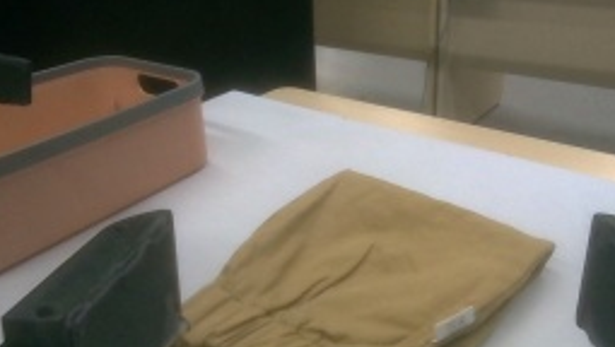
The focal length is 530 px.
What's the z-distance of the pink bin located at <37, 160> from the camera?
Its depth is about 15.6 inches.
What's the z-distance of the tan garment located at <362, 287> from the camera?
Its depth is about 12.9 inches.
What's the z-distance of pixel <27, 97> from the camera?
Its depth is about 10.8 inches.
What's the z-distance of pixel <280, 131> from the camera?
Its depth is about 23.8 inches.
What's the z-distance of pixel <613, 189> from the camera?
Its depth is about 17.3 inches.
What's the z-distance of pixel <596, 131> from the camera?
Its depth is about 82.9 inches.
